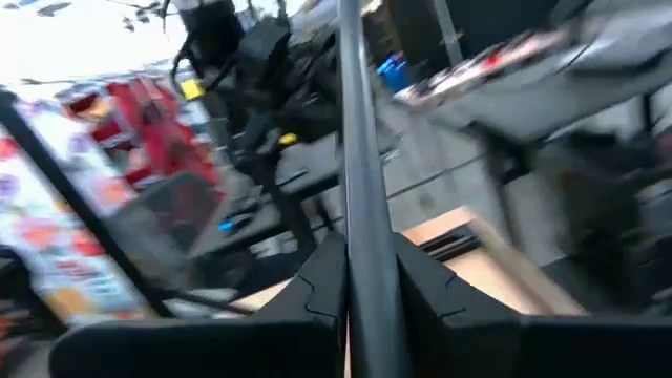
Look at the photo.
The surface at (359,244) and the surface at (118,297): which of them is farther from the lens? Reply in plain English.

In this photo, of the surface at (359,244) and the surface at (118,297), the more distant one is the surface at (118,297).

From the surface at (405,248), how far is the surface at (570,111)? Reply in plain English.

From the surface at (405,248) to the surface at (570,111) it is 84.4 centimetres.

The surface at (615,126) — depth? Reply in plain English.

In camera coordinates, the surface at (615,126) has a depth of 119.1 centimetres.

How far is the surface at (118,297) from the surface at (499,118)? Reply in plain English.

The straight-line distance between the surface at (118,297) and the surface at (499,118) is 275.5 centimetres.

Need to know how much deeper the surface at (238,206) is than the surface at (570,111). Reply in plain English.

Relative to the surface at (570,111), the surface at (238,206) is further back by 69.3 centimetres.

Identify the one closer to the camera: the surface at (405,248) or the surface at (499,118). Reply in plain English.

Depth-wise, of the surface at (405,248) and the surface at (499,118), the nearer is the surface at (405,248).

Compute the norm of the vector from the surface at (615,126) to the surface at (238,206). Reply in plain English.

Going straight from the surface at (615,126) to the surface at (238,206) covers 145.2 centimetres.

